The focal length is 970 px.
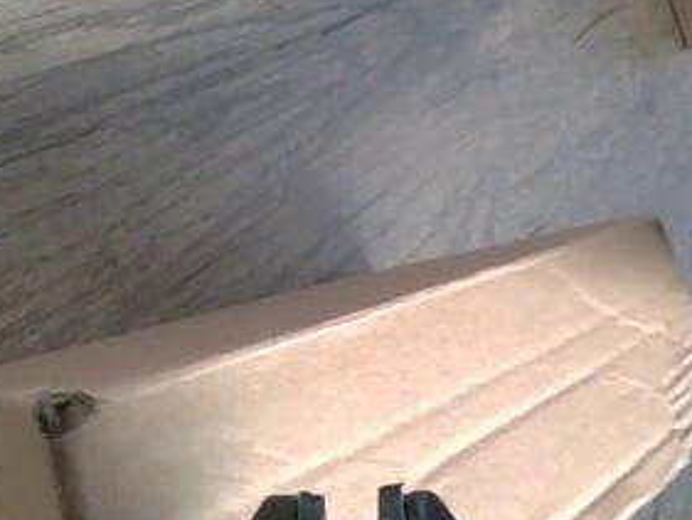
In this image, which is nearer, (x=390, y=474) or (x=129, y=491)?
(x=129, y=491)

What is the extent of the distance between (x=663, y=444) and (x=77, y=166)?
0.448 ft

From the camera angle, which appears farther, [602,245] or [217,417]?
[602,245]

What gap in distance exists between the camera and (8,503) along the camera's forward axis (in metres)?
0.101

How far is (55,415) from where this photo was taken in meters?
0.097

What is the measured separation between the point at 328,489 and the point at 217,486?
0.72 inches

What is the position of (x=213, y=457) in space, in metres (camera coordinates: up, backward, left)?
(-0.022, -0.109, 0.015)

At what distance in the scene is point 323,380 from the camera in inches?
5.01

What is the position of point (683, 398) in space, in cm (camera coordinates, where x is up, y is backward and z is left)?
(-2.9, -20.6, -7.1)

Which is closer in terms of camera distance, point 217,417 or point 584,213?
point 217,417

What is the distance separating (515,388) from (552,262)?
34mm

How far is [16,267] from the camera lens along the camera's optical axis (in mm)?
196

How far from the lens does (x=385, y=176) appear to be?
1.004 feet

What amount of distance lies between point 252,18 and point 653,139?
12.14 inches

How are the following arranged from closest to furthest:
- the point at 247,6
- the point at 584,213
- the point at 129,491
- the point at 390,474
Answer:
1. the point at 129,491
2. the point at 390,474
3. the point at 247,6
4. the point at 584,213

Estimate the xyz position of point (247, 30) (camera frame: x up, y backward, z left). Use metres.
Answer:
(0.063, -0.262, 0.027)

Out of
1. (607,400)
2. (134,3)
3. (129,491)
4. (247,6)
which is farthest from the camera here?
(247,6)

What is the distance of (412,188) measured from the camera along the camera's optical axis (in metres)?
0.317

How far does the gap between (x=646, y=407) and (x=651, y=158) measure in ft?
1.090

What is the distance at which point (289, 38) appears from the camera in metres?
0.276

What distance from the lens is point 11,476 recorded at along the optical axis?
0.327 ft

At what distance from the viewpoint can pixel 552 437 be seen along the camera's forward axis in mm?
167
